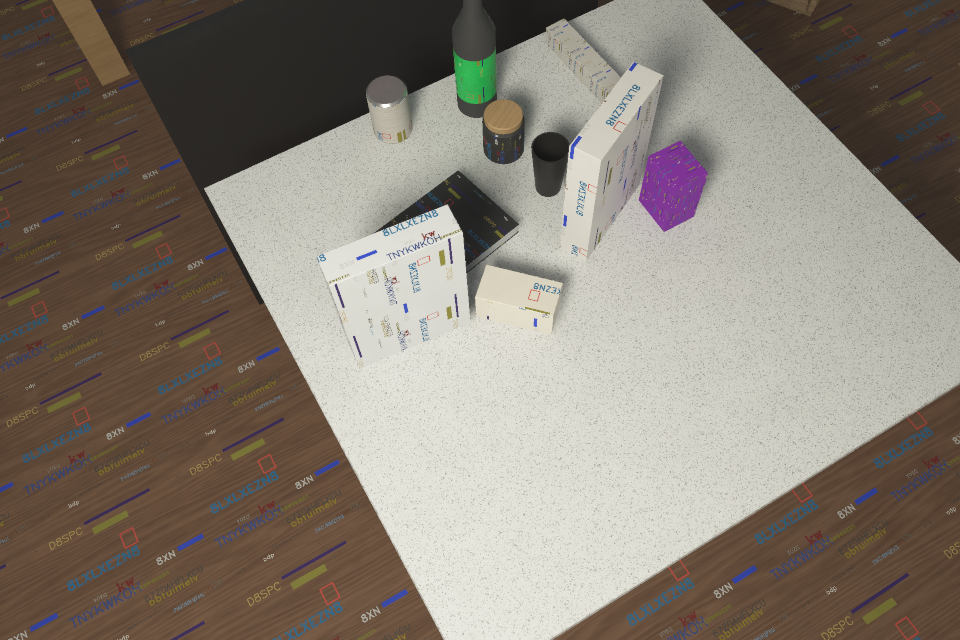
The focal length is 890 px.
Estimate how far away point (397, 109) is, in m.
1.581
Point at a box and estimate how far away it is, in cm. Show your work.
Position in the image: (518, 299)
Endpoints: (478, 289), (558, 309)
Apparent size = √((558 − 478)² + (309 − 289)²) = 82 px
Actual size ≈ 13.4 cm
Depth = focal length × actual size ÷ apparent size = 890 × 13.4 ÷ 82 = 145.4 cm
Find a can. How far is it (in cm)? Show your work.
Position in the image: (389, 109)
Endpoints: (383, 76), (396, 142)
Apparent size = √((396 − 383)² + (142 − 76)²) = 67 px
Actual size ≈ 12.2 cm
Depth = focal length × actual size ÷ apparent size = 890 × 12.2 ÷ 67 = 162.1 cm
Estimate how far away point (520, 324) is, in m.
1.467
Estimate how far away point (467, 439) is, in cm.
139.1
